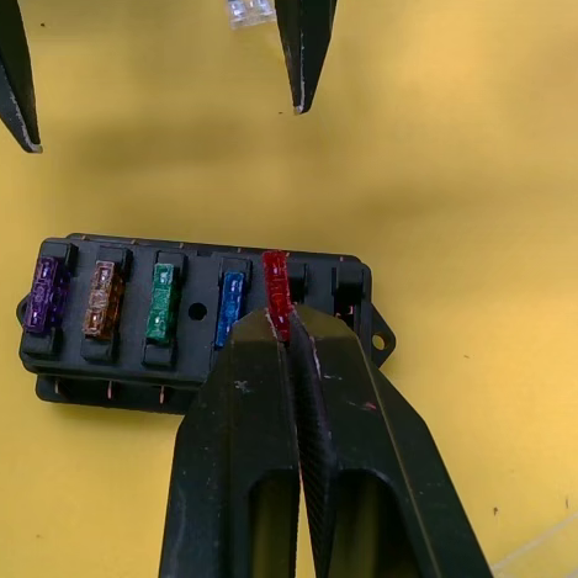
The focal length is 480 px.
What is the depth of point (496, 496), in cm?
13.2
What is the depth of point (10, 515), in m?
0.129
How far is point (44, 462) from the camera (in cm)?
13.4
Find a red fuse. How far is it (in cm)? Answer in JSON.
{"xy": [275, 260], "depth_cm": 10.6}
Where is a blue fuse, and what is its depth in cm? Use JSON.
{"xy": [231, 306], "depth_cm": 12.3}
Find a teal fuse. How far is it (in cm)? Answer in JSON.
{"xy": [159, 332], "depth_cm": 12.1}
